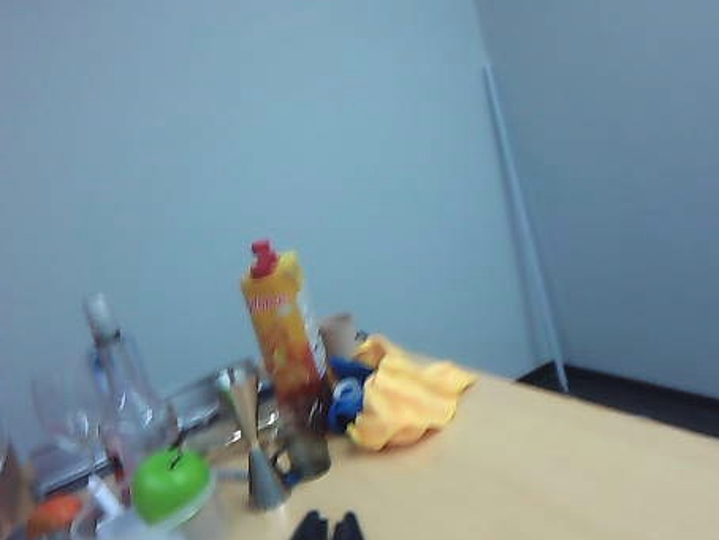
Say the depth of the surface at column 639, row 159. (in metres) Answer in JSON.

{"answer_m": 2.053}

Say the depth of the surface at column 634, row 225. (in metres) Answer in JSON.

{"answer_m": 2.154}

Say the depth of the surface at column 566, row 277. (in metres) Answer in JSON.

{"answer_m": 2.489}

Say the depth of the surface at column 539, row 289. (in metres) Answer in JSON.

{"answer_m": 2.658}

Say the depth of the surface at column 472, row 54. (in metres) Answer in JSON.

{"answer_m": 2.478}

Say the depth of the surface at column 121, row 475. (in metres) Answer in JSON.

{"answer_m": 0.892}

